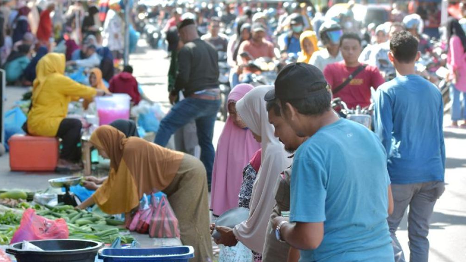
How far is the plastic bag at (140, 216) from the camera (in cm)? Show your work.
Edge pixels: (149, 195), (138, 233)
Physical size ≈ 35.6 cm
Apparent size = √((149 − 138)² + (233 − 195)²) = 40 px
Focal length ≈ 850 px
Distance from the camera = focal length × physical size / apparent size = 850 × 35.6 / 40 = 756.5 cm
